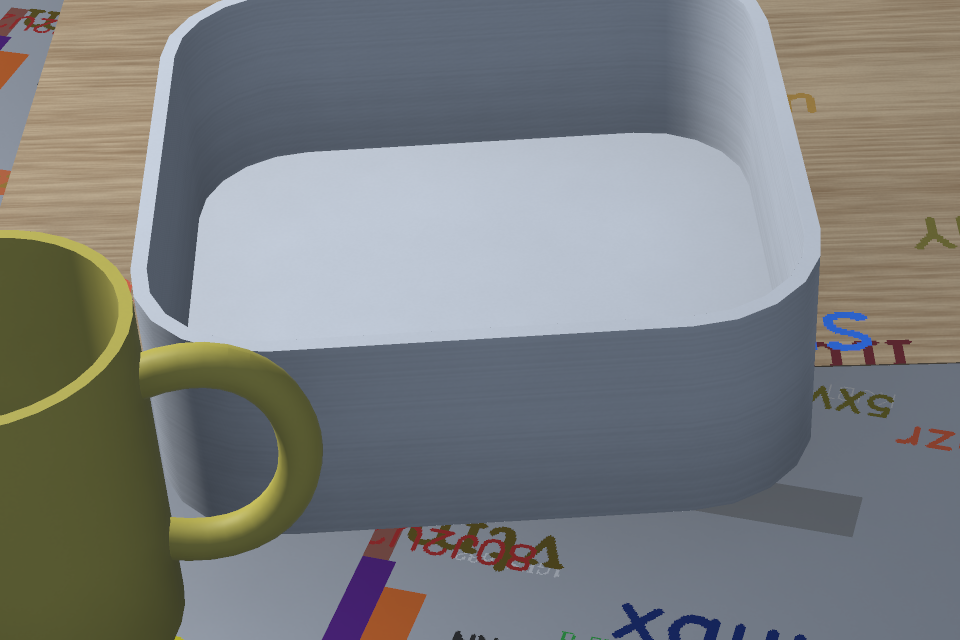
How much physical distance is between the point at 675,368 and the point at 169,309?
136 millimetres

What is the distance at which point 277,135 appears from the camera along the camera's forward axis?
26.76 inches

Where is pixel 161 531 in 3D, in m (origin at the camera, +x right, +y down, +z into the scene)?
(-0.071, 0.047, 0.520)

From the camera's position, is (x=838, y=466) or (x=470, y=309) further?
(x=470, y=309)

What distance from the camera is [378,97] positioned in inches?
26.55

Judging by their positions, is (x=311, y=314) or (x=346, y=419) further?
(x=311, y=314)

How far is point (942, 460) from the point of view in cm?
57.2

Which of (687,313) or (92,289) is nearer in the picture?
(92,289)

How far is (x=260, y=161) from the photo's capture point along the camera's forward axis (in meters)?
0.682

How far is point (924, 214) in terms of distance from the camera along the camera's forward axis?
65.1 cm

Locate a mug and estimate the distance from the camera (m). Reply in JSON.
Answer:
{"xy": [104, 456], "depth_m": 0.487}

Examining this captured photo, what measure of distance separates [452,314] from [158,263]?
8.7 cm

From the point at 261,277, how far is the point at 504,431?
0.121 meters

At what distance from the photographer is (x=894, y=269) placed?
2.074 ft

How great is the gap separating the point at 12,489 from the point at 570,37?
0.252 m

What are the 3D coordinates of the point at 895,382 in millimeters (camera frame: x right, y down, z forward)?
(107, 16, 596)

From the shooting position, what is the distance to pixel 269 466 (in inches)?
21.59

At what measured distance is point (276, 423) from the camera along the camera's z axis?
1.663 feet
